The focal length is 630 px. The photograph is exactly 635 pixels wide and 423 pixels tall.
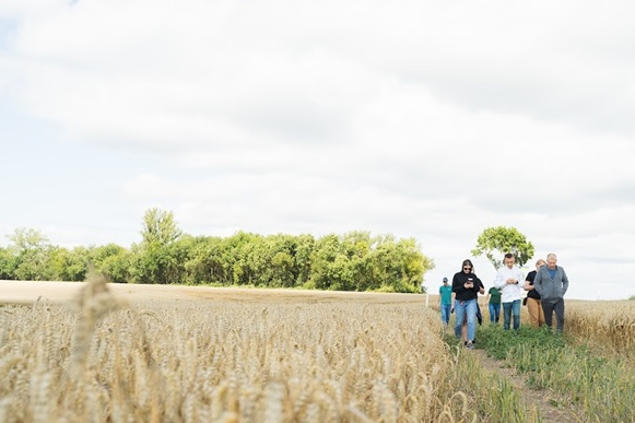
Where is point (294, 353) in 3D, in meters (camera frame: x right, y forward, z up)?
(-0.12, 3.27, -0.73)

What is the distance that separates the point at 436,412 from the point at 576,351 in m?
9.92

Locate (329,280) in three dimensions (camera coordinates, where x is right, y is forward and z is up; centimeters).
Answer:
(155, 7784, -852)

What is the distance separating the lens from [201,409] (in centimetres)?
218

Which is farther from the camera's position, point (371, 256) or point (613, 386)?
point (371, 256)

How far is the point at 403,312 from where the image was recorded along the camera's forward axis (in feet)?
48.6

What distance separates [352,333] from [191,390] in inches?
128

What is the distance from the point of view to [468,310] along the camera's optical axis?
1596cm

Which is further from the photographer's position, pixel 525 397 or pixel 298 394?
pixel 525 397

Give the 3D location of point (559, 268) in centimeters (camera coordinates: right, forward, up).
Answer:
(666, 1695, -157)

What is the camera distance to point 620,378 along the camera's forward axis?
906 cm

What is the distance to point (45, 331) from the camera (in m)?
5.07

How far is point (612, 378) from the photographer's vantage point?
9.24m

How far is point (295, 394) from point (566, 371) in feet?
30.6

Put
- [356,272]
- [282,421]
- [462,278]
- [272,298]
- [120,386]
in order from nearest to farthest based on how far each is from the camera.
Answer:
[282,421], [120,386], [462,278], [272,298], [356,272]

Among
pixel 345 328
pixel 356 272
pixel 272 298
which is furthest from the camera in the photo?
pixel 356 272

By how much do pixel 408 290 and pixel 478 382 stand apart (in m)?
69.1

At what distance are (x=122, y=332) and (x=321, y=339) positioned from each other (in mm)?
1615

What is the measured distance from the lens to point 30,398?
8.15 ft

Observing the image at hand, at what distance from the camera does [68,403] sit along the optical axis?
2.37m

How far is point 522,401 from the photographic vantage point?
8.80 metres

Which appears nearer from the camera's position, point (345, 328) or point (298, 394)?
point (298, 394)

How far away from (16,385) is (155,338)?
2099 mm
